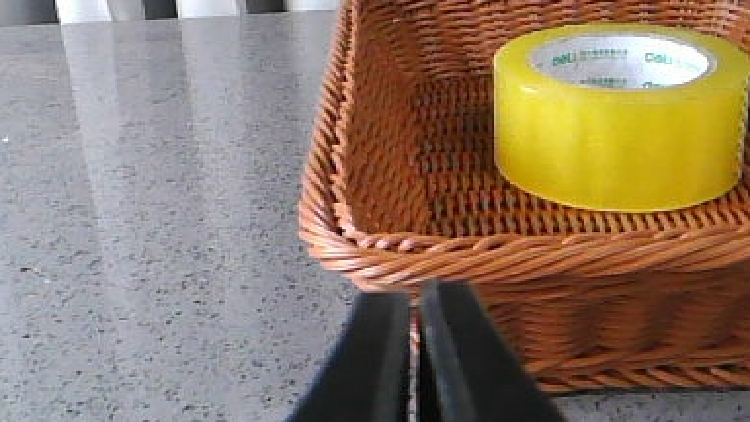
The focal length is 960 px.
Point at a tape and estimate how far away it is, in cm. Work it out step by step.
Position in the image: (616, 116)
Endpoints: (495, 118), (745, 118)
Span in pixels = 745 - 495 = 250 px
Actual span ≈ 10.6 cm
Distance = focal length × actual span / span in pixels = 960 × 10.6 / 250 = 40.7 cm
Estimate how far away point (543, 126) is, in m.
0.399
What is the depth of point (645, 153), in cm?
38.6
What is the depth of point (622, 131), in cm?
38.3
